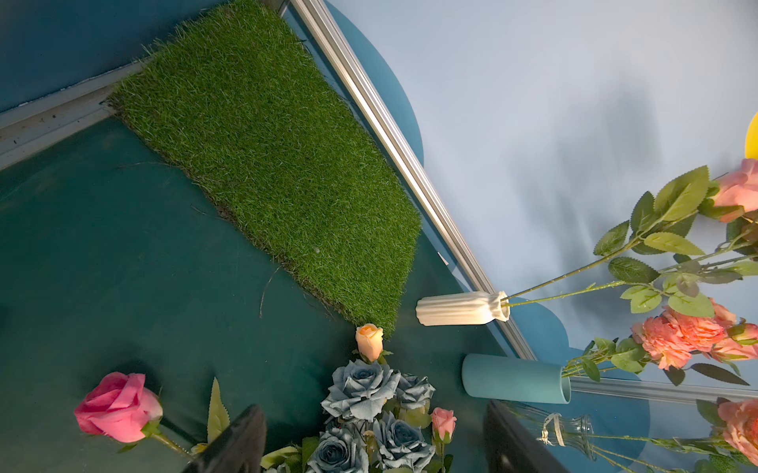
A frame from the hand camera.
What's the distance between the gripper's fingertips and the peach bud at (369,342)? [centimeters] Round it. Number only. 33
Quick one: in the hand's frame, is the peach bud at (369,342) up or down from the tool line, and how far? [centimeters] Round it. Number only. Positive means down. 21
